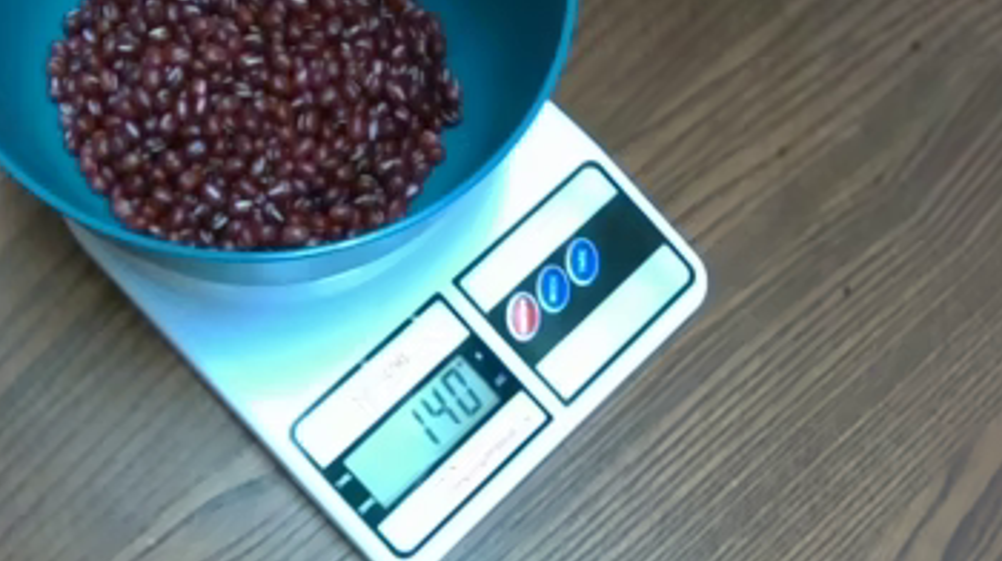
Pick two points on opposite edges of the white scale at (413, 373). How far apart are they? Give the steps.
Actual span ≈ 15.1 cm
Edges: (238, 413), (566, 114)
Span in pixels = √((566 − 238)² + (413 − 114)²) = 444 px
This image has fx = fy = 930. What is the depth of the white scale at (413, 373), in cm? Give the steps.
Depth = focal length × actual span ÷ span in pixels = 930 × 15.1 ÷ 444 = 31.6 cm
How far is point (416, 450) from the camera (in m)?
0.293
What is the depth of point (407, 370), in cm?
29.7
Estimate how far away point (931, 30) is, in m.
0.366
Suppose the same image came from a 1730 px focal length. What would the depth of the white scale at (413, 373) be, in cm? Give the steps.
Depth = focal length × actual span ÷ span in pixels = 1730 × 15.1 ÷ 444 = 58.8 cm
